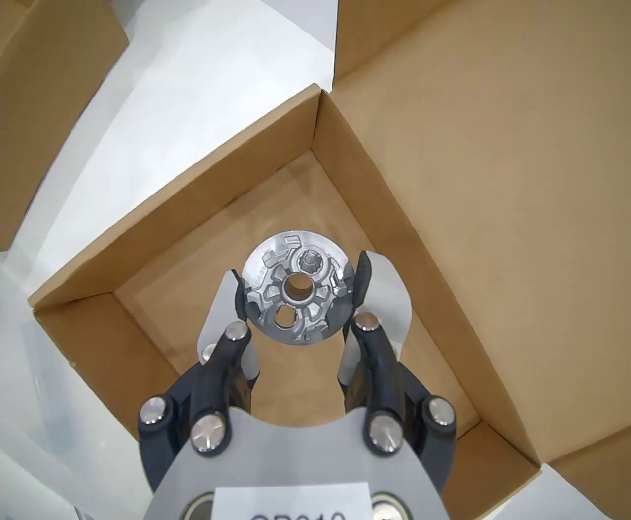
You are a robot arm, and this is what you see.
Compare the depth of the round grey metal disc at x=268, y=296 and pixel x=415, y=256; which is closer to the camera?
The round grey metal disc at x=268, y=296.
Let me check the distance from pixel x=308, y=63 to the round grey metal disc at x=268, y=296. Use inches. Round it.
~8 in.
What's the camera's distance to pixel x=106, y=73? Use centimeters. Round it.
~18 cm.
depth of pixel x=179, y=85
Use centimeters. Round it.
~19 cm.
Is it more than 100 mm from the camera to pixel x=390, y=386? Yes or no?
No.
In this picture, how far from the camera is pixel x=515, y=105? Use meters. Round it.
~0.11 m.
